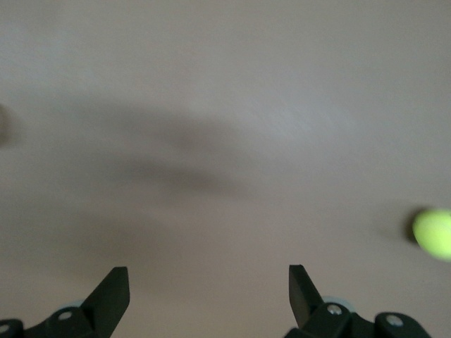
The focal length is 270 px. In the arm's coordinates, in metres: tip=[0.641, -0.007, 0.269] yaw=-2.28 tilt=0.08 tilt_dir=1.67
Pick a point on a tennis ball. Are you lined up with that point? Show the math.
Tennis ball: at (431, 223)
Where the gripper would land: (227, 180)
Offset right in the picture ≈ 0.285 m
Offset up in the picture ≈ -0.054 m
Picture right, in the arm's axes = (cos(yaw), sin(yaw)) = (cos(-2.28), sin(-2.28)) = (-0.651, -0.759)
Picture up, in the arm's axes = (-sin(yaw), cos(yaw)) = (0.759, -0.651)
Move = offset right × picture right + offset up × picture up = 0.285 × (-0.651, -0.759) + (-0.054) × (0.759, -0.651) = (-0.227, -0.181) m
Goal = tip + move = (0.641, -0.007) + (-0.227, -0.181) = (0.414, -0.188) m
Length of the move = √((-0.227)² + (-0.181)²) = 0.290 m
Lined up (within 0.02 m)? 0.290 ≥ 0.02, so no
